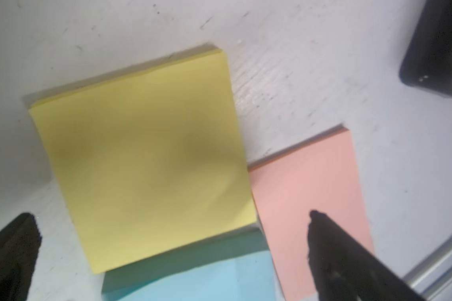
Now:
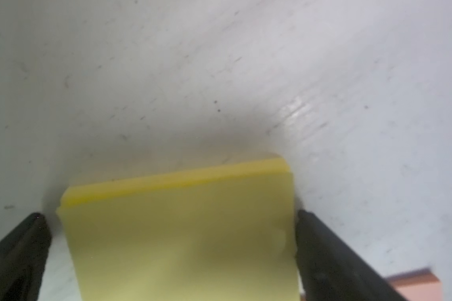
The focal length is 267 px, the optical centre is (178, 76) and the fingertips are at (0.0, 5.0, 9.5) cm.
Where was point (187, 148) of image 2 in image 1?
[136, 48]
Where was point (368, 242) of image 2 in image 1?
[293, 110]
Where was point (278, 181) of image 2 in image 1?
[216, 61]
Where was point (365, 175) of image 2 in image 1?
[283, 54]
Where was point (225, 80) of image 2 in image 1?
out of view
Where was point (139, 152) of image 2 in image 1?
[94, 60]
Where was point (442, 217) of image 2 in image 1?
[346, 80]
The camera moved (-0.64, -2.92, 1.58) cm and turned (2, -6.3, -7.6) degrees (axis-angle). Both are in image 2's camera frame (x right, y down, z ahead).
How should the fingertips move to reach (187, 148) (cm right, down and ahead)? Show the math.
Match in image 1: (136, 48)
Lens distortion: small
With the camera's turn undone = (136, 48) rotated by (-2, 6.3, 7.6) degrees = (169, 54)
Shift in y = 54 - 148 = -94 px
Pixels from centre = 54 - 76 = -22 px
Depth = (focal length × move down - pixels from centre × move ahead) / shift = (267 × (-2.92) - (-22) × 1.58) / (-94) = (-779.64 - (-34.76)) / (-94) = -744.88 / (-94) = 7.9 cm
Right of the camera = (x - centre x) × depth / focal length = (187 - 178) × 7.9 / 267 = 0.3 cm
Down from the camera = (y - centre y) × depth / focal length = (148 - 76) × 7.9 / 267 = 2.1 cm
From the fingertips = (right, down, depth) - fingertips = (0.3, 2.1, 7.9) - (0.0, 5.0, 9.5) = (0.3, -2.9, -1.6) cm
Would closing now pinch that exact spot? no
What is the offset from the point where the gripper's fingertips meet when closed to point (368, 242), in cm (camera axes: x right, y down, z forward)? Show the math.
Match in image 1: (293, 110)
Lens distortion: small
With the camera's turn undone = (293, 110) rotated by (-2, 6.3, 7.6) degrees = (324, 140)
Shift in y = 140 - 242 = -102 px
Pixels from centre = 140 - 76 = 64 px
Depth = (focal length × move down - pixels from centre × move ahead) / shift = (267 × (-2.92) - 64 × 1.58) / (-102) = (-779.64 - 101.12) / (-102) = -880.76 / (-102) = 8.6 cm
Right of the camera ≈ 6.2 cm
Down from the camera ≈ 5.0 cm
From the fingertips = (right, down, depth) - fingertips = (6.2, 5.0, 8.6) - (0.0, 5.0, 9.5) = (6.2, 0.0, -0.9) cm
Would closing now pinch that exact spot? no
